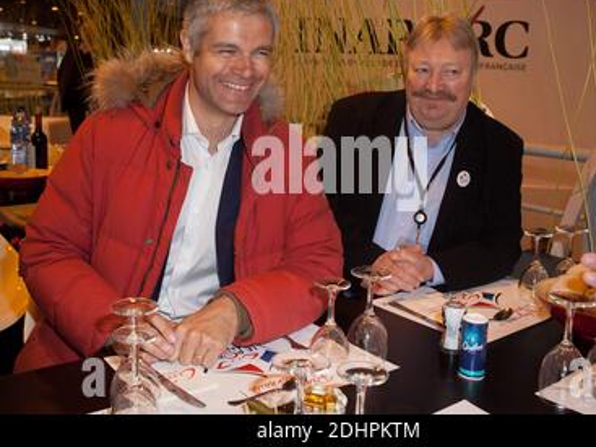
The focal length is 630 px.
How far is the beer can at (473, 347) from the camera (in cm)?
125.2
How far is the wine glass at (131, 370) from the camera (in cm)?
107.5
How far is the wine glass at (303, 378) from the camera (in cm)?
98.0
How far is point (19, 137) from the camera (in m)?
3.732
